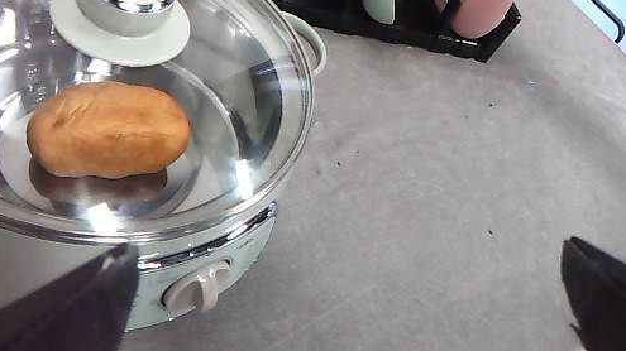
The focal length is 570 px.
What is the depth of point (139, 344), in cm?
37.4
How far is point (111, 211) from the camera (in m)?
0.38
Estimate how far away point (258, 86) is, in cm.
41.9
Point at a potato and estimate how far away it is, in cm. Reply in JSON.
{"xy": [104, 130], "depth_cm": 34.9}
